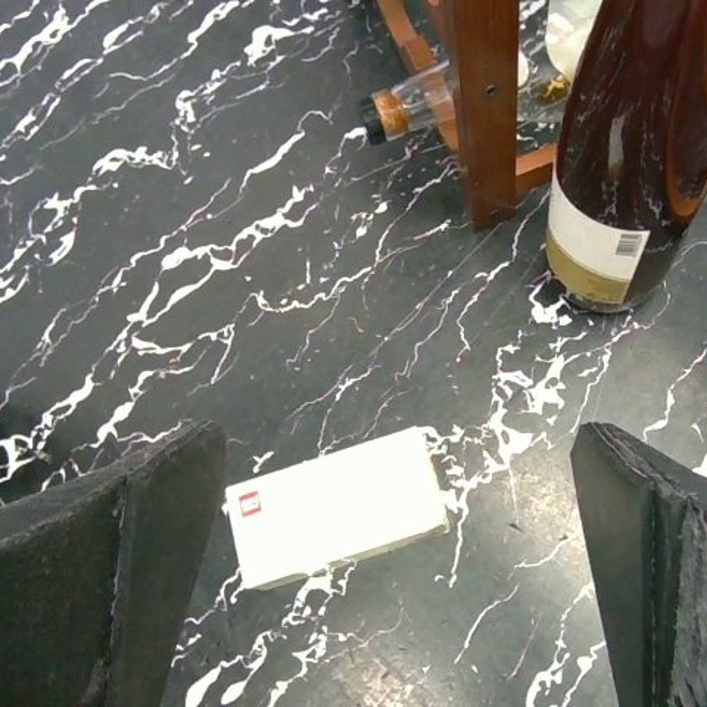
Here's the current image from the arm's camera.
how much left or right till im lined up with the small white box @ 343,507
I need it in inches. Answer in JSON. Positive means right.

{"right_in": -1.5}

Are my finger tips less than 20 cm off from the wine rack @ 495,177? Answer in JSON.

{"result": false}

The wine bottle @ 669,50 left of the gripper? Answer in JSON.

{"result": false}

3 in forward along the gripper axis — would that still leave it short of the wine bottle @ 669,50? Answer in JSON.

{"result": true}

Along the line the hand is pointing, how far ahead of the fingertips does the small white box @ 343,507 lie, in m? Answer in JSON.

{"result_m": 0.075}

